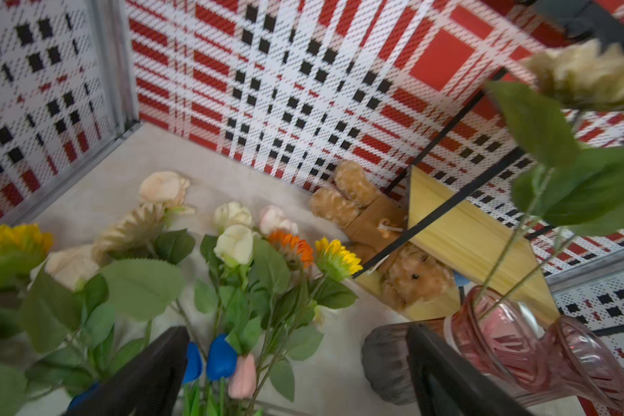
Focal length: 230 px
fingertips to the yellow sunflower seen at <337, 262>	30.2 cm.
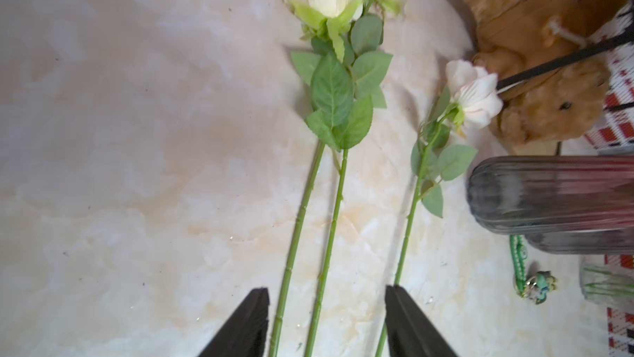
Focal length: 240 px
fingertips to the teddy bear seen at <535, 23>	42.7 cm.
